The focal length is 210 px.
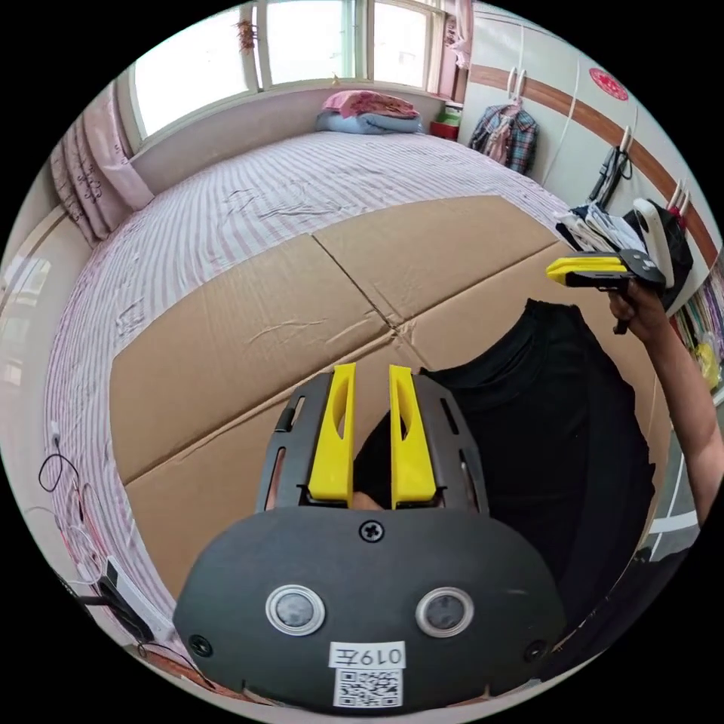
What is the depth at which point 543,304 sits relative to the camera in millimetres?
280

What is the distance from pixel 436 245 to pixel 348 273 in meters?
0.18

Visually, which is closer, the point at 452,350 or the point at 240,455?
the point at 240,455

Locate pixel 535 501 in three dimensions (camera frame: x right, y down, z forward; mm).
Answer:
(203, 159, 172)

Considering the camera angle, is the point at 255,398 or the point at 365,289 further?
the point at 365,289

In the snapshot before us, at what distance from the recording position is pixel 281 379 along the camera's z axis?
0.801ft

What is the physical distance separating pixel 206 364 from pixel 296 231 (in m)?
0.35

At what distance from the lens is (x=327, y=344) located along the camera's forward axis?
262 mm

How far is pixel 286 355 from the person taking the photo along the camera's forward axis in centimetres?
25.6

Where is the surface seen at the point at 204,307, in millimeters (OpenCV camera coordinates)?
(-269, -101, 286)

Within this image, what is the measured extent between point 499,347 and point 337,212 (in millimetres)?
471

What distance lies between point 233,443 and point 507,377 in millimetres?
349

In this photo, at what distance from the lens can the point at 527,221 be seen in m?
0.44

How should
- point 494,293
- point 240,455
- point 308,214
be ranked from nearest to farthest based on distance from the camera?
1. point 240,455
2. point 494,293
3. point 308,214

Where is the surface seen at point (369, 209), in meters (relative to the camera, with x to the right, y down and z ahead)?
(0.011, -0.397, 0.445)

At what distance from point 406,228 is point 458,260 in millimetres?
121

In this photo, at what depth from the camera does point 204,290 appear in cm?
30.1

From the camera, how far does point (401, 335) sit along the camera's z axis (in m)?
0.27

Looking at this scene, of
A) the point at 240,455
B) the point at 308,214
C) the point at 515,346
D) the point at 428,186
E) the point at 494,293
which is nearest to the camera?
the point at 240,455

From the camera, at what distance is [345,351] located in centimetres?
25.9

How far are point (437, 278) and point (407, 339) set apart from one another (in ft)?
0.42

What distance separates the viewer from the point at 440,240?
1.154 feet

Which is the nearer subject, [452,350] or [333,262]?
[452,350]
